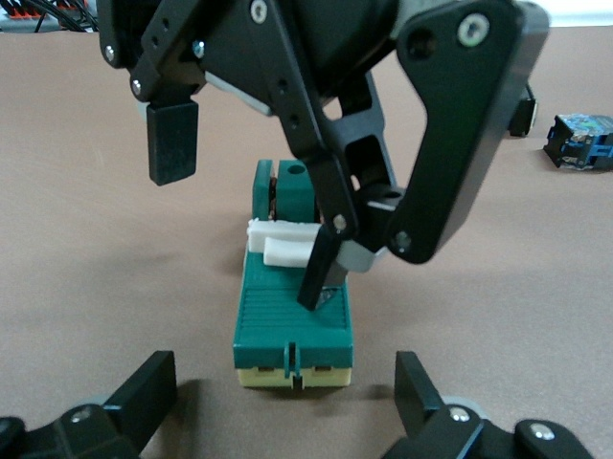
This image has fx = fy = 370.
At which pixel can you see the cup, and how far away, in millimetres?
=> I'd need a view that shows the cup, and this one doesn't.
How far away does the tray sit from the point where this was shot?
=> I can't find the tray in this picture.
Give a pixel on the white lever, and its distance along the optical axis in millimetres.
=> (283, 243), 147 millimetres
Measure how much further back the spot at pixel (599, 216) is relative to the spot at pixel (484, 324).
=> 64 millimetres, approximately.
